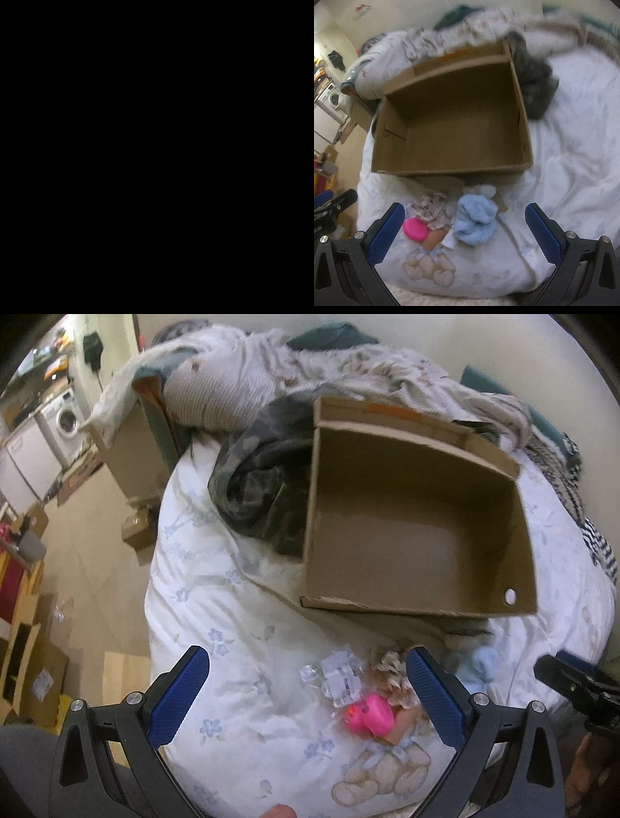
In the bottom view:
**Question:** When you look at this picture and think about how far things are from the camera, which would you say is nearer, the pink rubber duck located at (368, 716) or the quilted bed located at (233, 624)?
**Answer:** pink rubber duck

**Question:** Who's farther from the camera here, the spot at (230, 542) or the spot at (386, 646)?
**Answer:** spot at (230, 542)

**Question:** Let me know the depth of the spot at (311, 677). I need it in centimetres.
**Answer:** 23.7

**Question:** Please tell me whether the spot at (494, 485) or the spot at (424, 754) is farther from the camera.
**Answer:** spot at (494, 485)

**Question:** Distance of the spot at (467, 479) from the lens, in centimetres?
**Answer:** 25.0

